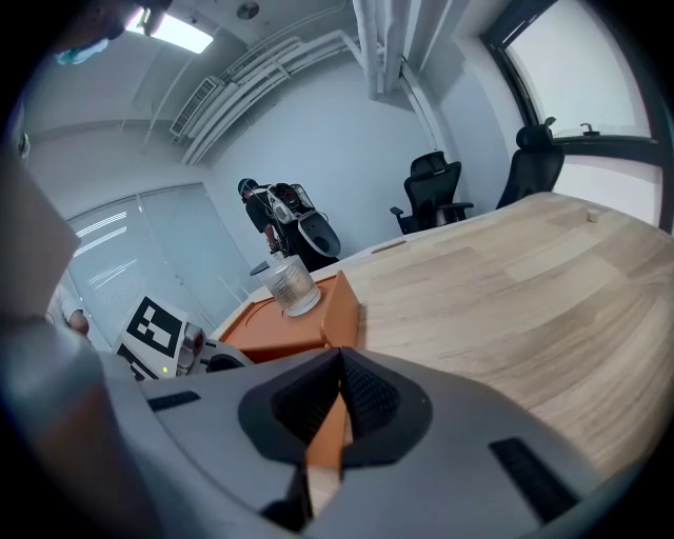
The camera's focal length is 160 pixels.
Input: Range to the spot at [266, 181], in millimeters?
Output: 1951 millimeters
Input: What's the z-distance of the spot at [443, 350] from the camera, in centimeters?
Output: 15.3 centimeters
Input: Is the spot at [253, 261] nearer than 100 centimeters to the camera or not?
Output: nope
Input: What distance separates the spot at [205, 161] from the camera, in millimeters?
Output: 1928 millimeters
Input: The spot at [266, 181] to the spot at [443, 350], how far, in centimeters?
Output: 250.3 centimeters
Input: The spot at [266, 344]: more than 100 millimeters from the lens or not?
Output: yep
